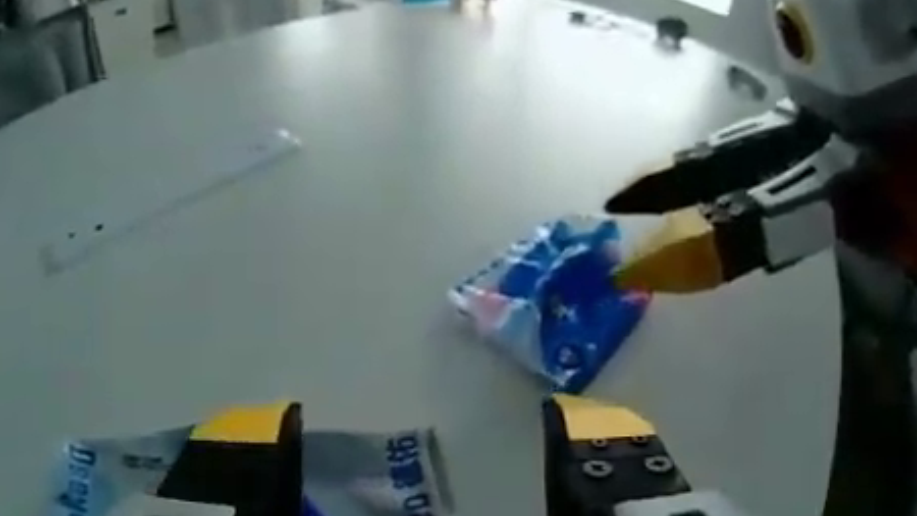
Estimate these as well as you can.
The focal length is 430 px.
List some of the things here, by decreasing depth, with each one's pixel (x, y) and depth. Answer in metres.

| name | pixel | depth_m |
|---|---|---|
| small black object | [671, 31] | 1.163 |
| small black object | [738, 78] | 0.858 |
| white plastic strip | [76, 243] | 0.319 |
| blue snack bag | [551, 302] | 0.272 |

